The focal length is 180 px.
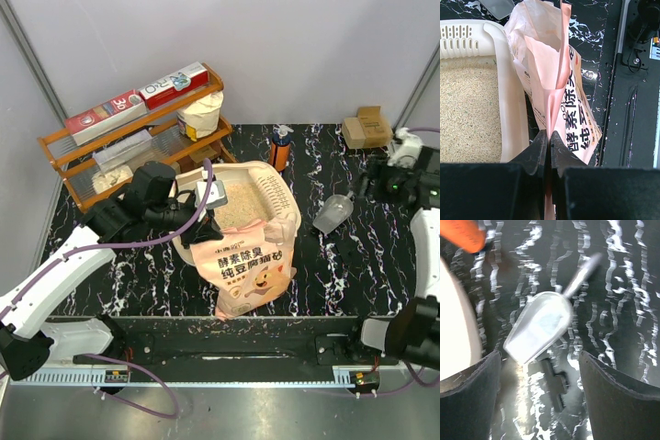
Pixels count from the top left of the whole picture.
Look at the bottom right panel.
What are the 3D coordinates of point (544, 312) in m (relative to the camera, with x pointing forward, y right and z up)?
(0.346, -0.010, 0.033)

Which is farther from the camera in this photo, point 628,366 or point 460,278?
point 460,278

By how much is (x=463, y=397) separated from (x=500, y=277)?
1.147ft

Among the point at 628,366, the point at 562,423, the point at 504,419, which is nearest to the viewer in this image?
the point at 628,366

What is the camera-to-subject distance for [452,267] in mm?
421

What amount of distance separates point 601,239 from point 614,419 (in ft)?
1.104

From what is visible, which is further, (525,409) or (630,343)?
(525,409)

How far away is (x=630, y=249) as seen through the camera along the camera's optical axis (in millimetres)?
322

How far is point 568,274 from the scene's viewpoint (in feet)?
1.142

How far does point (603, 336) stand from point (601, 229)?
19.7 cm

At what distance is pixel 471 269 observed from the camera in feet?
1.333

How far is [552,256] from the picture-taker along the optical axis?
0.358 m

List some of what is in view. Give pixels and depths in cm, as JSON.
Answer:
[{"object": "table", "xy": [624, 326], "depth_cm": 31.8}]

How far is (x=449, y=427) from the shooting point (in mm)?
64

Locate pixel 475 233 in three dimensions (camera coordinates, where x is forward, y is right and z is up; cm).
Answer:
(36.0, -15.1, 19.5)

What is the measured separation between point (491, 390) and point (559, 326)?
0.227m

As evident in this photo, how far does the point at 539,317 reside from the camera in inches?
13.58

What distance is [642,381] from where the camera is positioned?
307 millimetres
